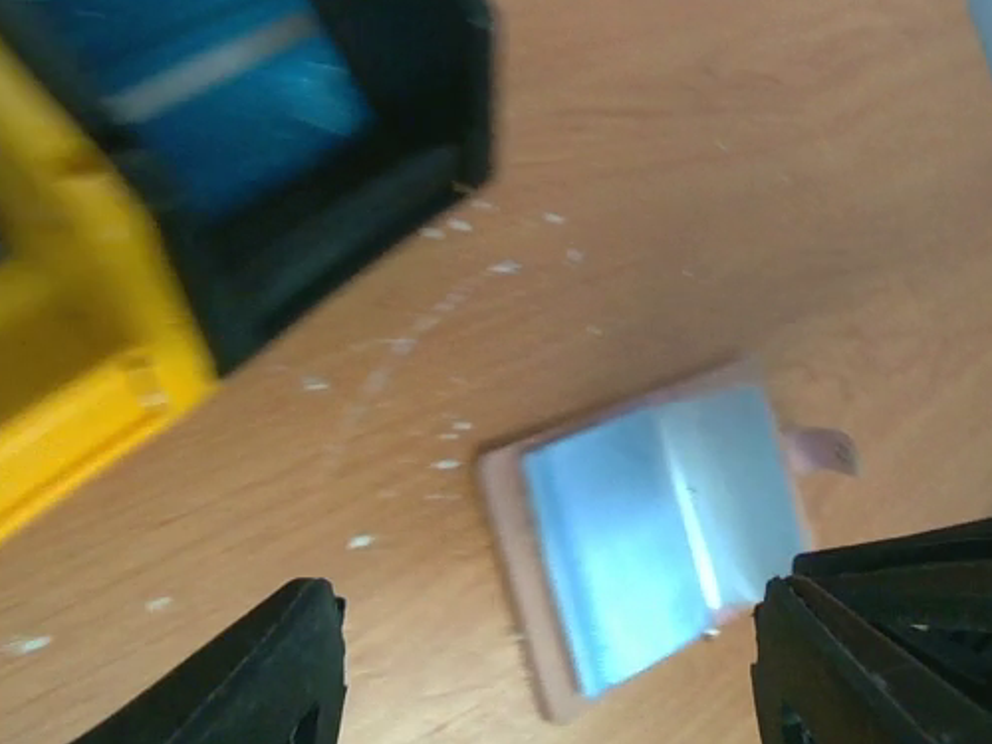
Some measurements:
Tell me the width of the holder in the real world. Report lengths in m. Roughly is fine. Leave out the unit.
0.10
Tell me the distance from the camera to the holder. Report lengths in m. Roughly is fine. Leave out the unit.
0.31
